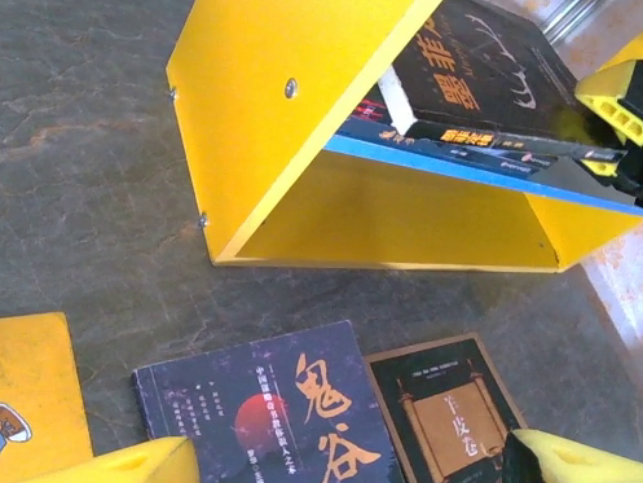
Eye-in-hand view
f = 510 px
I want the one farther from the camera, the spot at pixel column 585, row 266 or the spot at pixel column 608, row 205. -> the spot at pixel column 585, row 266
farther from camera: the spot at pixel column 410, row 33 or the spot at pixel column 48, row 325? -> the spot at pixel column 48, row 325
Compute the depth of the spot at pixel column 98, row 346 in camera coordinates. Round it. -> 30 cm
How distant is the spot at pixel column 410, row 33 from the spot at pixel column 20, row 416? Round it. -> 26 cm
